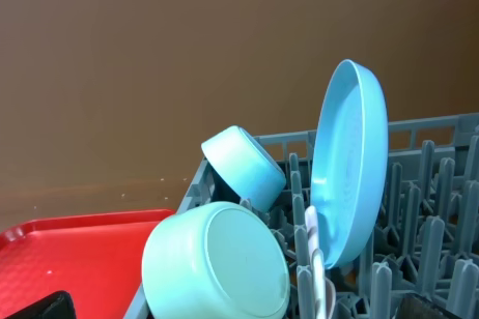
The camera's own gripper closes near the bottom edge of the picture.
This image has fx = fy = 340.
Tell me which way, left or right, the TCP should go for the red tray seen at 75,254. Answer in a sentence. To line up with the red tray seen at 75,254, the gripper must shift left.
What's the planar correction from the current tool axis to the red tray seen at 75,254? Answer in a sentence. To center the red tray seen at 75,254 on the tool axis, the gripper moves 0.221 metres left and 0.202 metres down.
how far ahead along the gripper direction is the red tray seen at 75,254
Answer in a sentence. The gripper's remaining advance to be level with the red tray seen at 75,254 is 0.301 metres.
